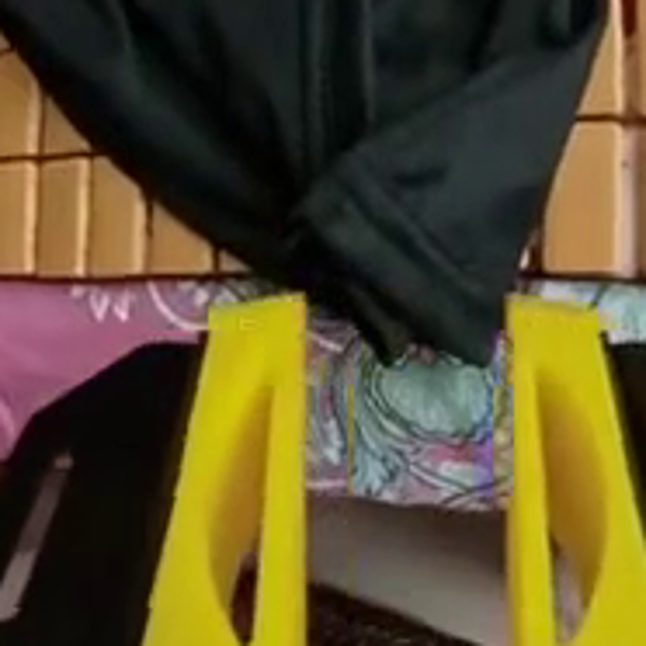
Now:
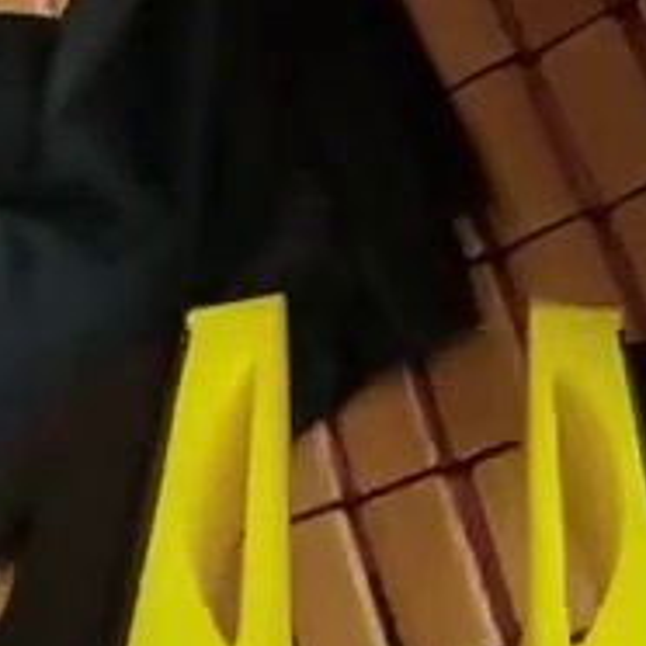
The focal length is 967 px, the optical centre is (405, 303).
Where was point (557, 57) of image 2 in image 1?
out of view
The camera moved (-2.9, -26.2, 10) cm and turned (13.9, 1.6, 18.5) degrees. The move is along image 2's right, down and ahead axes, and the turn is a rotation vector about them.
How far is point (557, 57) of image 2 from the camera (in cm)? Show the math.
In image 1: out of view, so can't triangulate
Depth: about 17.8 cm
